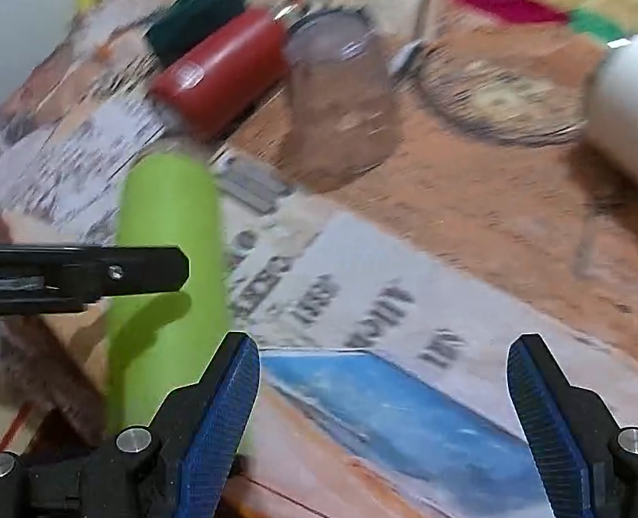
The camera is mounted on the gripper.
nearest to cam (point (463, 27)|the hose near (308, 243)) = No hose visible.
the green cup near (172, 207)/point (154, 365) closer to camera = Point (154, 365).
measured depth of point (112, 123) = 38.6 cm.
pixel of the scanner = Not visible.
